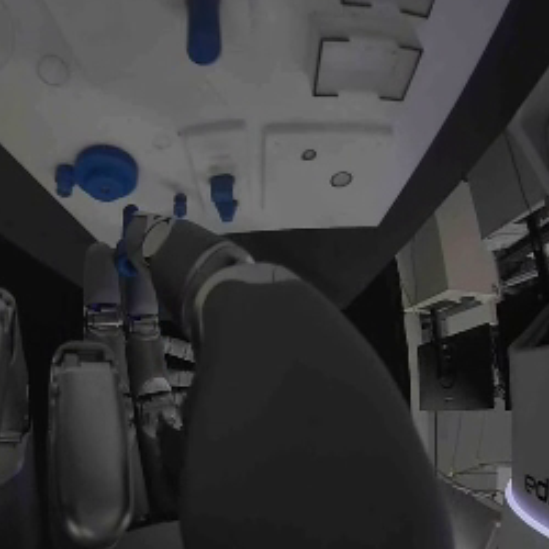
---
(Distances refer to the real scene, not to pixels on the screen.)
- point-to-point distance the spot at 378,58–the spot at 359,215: 21.2 cm
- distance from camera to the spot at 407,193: 34.2 cm
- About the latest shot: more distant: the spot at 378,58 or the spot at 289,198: the spot at 289,198
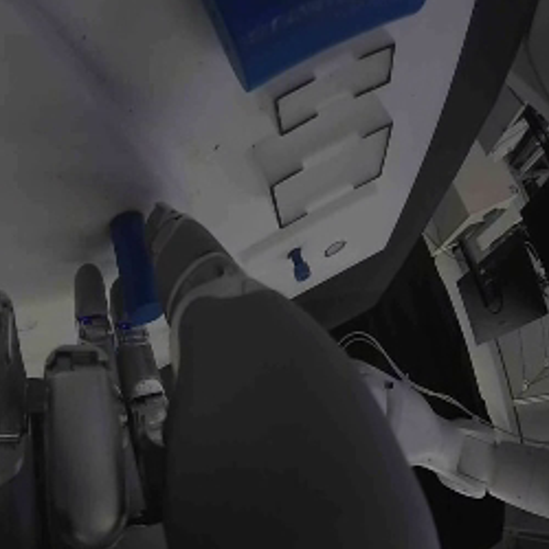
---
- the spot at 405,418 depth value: 42.0 cm
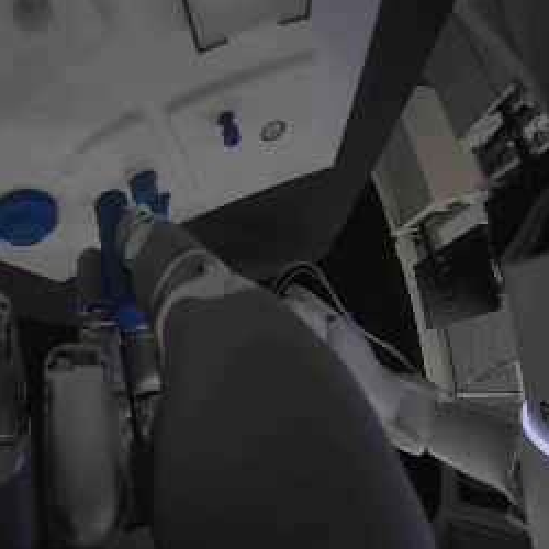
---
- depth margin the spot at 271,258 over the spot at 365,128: 29.5 cm
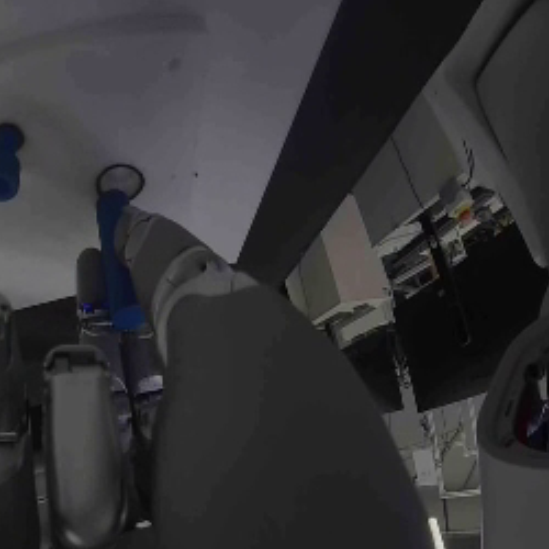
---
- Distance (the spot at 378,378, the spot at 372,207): 79.7 cm
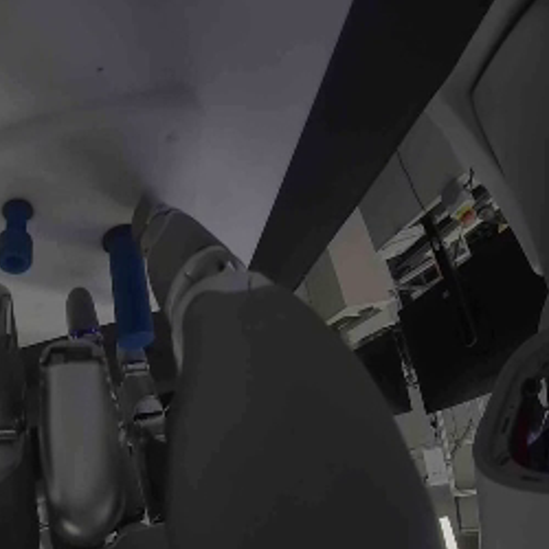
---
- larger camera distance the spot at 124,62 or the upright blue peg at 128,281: the upright blue peg at 128,281
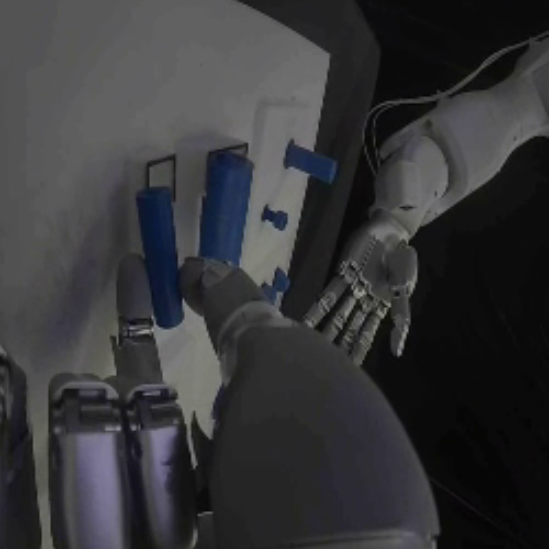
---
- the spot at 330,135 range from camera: 41.9 cm
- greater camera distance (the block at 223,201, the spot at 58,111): the block at 223,201
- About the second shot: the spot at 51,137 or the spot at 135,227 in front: the spot at 51,137
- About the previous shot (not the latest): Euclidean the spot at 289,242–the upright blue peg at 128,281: 13.0 cm
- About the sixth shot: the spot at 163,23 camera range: 11.2 cm
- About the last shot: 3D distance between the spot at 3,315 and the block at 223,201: 11.1 cm
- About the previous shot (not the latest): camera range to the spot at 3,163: 6.7 cm
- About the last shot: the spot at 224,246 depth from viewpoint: 16.5 cm
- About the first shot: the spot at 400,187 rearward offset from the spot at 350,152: 6.4 cm
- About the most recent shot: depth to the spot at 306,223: 44.0 cm
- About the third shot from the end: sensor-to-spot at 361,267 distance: 152.9 cm
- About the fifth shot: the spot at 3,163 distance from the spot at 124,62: 4.7 cm
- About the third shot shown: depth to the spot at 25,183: 17.4 cm
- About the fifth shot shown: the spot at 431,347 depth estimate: 101.7 cm
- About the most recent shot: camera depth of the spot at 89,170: 10.1 cm
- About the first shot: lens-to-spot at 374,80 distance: 18.7 cm
